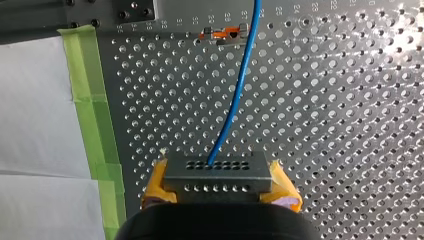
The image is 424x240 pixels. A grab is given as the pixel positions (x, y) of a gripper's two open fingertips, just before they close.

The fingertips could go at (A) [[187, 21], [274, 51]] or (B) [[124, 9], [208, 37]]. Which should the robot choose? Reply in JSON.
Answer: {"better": "A", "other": "finger_hits_object"}

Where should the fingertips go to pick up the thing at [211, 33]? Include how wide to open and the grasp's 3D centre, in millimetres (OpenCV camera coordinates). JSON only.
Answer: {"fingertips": [[177, 18], [281, 52]], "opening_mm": 76, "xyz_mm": [10, -64, 208]}

